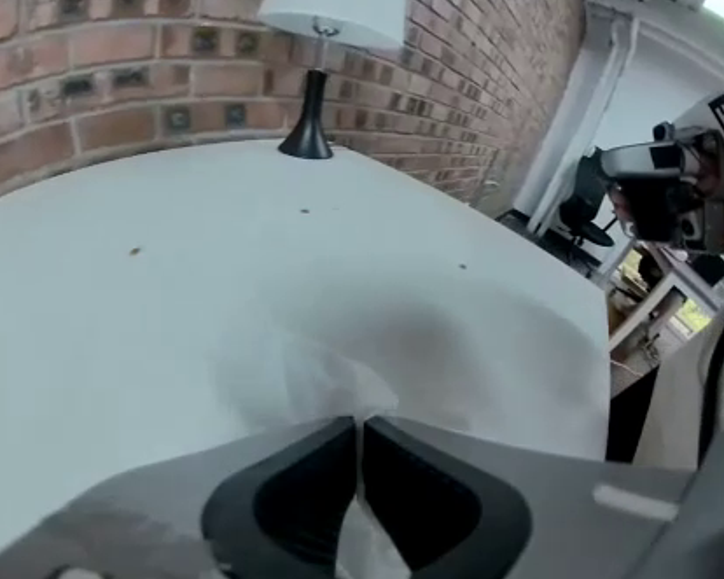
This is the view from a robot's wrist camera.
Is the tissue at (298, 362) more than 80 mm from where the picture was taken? Yep.
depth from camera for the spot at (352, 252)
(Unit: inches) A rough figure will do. 8 in.
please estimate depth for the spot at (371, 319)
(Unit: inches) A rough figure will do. 6 in.
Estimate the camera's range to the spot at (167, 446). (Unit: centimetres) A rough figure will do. 9 cm.
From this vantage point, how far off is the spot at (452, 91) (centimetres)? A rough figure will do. 76 cm.
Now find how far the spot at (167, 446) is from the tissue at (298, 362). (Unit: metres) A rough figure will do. 0.07 m.
